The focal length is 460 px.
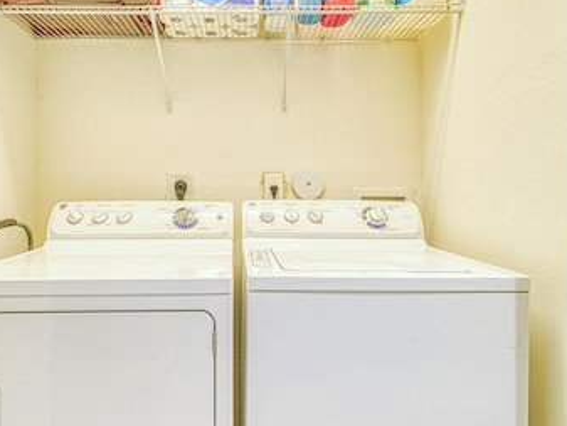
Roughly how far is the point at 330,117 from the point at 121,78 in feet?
2.77

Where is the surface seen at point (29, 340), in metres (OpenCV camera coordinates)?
(-0.55, 0.27, 0.92)

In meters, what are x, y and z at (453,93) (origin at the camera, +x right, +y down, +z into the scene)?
(0.55, -0.39, 1.57)

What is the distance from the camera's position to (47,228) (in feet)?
5.24

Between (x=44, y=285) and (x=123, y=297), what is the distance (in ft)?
0.57

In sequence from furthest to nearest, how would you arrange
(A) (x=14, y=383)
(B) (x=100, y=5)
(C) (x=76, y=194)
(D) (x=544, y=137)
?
(C) (x=76, y=194), (B) (x=100, y=5), (D) (x=544, y=137), (A) (x=14, y=383)

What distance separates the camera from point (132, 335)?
96 centimetres

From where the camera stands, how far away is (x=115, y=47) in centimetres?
173

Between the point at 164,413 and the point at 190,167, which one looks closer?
the point at 164,413

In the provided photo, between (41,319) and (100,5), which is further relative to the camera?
(100,5)

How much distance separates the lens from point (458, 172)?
1.56 meters

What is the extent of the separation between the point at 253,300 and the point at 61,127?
1.21 metres

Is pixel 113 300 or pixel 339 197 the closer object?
pixel 113 300

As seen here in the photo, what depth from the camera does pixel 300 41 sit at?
1803 mm

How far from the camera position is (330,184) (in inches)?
72.8

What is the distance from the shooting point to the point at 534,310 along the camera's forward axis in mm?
1183

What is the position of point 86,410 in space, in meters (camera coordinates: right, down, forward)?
(-0.43, 0.42, 0.94)

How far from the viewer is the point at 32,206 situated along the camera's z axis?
1.69m

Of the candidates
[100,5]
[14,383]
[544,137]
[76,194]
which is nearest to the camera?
[14,383]

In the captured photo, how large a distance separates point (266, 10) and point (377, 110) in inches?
25.1

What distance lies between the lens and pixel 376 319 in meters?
1.03

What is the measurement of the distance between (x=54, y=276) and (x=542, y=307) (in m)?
1.13

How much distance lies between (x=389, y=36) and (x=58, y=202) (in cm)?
144
